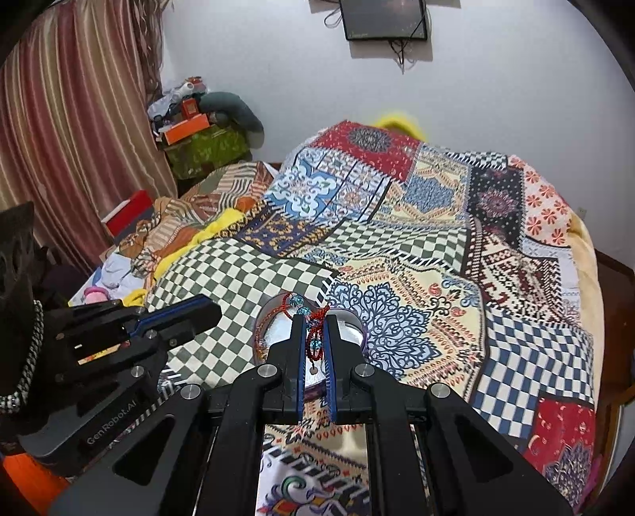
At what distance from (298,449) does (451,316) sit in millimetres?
182

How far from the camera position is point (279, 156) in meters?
1.622

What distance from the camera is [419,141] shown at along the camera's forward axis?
1.805ft

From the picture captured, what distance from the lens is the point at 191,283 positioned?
0.943 feet

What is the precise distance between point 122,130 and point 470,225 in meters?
1.983

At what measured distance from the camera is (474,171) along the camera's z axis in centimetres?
47.1

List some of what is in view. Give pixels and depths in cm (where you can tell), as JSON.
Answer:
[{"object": "red box", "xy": [129, 216], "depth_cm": 94.2}, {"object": "red beaded bracelet", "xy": [313, 333]}, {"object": "curtain", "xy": [71, 118]}, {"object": "orange box", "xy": [186, 129], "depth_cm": 117.4}]

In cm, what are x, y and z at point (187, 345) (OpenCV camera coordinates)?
(-13.6, 9.2, 23.9)

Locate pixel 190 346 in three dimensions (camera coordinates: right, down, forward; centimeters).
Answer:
(-13.2, 9.3, 23.9)

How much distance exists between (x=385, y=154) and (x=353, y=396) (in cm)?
57.9

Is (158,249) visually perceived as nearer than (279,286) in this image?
No

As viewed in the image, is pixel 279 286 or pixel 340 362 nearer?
pixel 340 362

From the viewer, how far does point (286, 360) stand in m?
0.085

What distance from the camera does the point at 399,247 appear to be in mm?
297

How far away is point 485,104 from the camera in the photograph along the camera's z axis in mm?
763

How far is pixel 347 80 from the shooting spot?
3.407 feet

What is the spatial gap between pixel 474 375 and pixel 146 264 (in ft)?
2.738

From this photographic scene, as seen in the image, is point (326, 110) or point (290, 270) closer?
point (290, 270)
